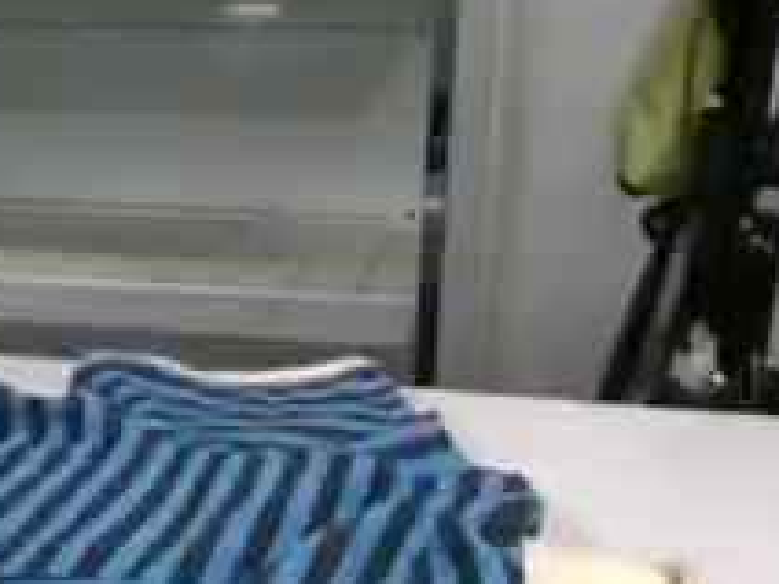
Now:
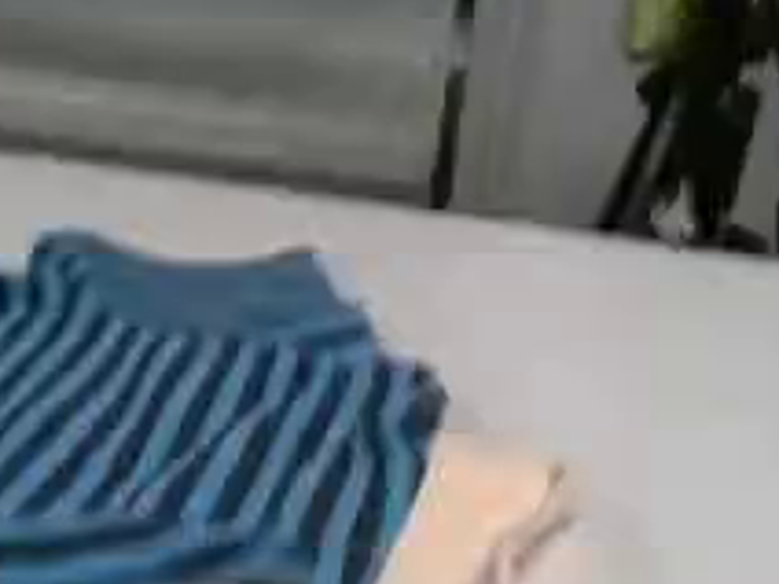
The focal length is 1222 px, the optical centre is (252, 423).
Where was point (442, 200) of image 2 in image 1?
[428, 361]
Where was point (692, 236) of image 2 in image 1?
[723, 385]
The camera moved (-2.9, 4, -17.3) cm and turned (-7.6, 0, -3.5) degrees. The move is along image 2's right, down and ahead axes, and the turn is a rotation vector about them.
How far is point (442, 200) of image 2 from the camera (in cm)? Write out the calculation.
Match in image 1: (428, 361)
Lens distortion: small
Without the rotation = (428, 361) rotated by (7.6, 0, 3.5) degrees = (439, 208)
Parallax in y = 208 - 200 = 8 px, too small to triangulate
Depth by eye ~ 106.9 cm
